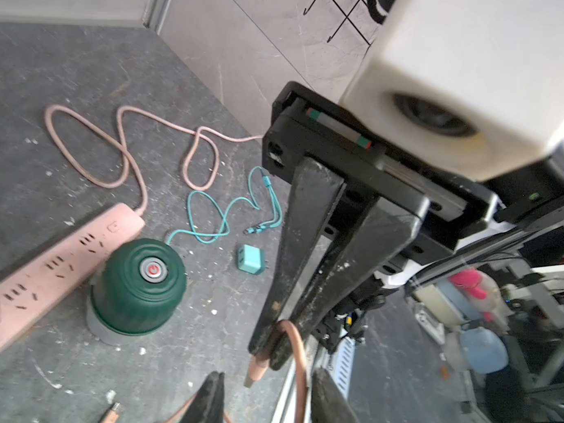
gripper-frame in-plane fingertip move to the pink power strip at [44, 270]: left 234 mm and down 76 mm
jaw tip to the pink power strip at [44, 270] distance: 305 mm
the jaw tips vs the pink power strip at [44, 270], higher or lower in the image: lower
